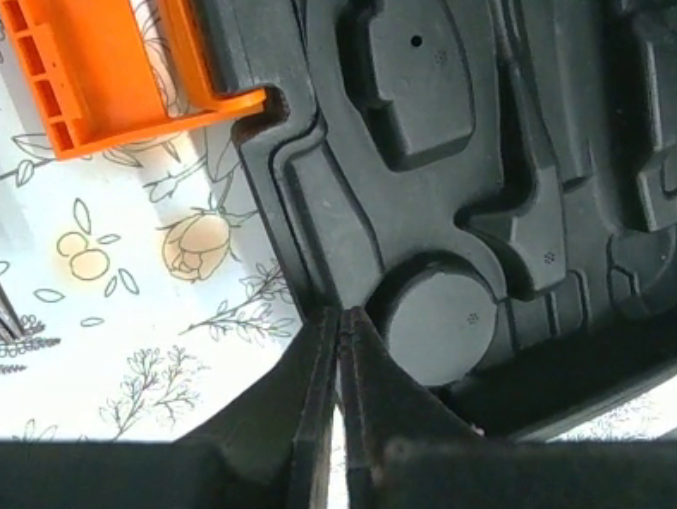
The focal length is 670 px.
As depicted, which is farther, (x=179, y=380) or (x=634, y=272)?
(x=634, y=272)

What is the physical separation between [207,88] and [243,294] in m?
0.06

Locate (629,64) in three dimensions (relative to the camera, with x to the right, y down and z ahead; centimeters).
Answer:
(8.1, -5.3, 18.2)

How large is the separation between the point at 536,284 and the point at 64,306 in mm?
125

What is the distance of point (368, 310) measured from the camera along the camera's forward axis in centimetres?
17.4

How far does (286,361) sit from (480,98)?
0.10m

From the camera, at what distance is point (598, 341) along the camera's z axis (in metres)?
0.21

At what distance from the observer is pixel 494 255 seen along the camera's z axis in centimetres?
18.9

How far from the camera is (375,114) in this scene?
16.1 cm

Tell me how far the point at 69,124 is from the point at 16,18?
2.4 centimetres

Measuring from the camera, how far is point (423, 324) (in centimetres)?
17.7

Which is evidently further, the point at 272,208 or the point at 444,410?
the point at 272,208

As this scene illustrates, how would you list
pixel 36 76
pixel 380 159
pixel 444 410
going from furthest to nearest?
pixel 380 159
pixel 36 76
pixel 444 410

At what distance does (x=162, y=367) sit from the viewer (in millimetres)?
177

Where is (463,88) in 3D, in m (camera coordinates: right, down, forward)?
(0.031, -0.041, 0.164)

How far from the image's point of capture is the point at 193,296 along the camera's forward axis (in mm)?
174

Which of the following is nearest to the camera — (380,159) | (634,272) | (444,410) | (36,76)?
(444,410)

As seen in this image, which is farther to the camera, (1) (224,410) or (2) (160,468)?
(1) (224,410)

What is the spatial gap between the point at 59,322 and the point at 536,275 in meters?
0.13

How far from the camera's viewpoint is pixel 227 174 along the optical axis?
16.8 cm

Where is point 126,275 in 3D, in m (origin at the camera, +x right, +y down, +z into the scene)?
(-0.053, 0.005, 0.167)

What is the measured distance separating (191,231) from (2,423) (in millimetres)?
66

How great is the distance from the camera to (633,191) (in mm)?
197
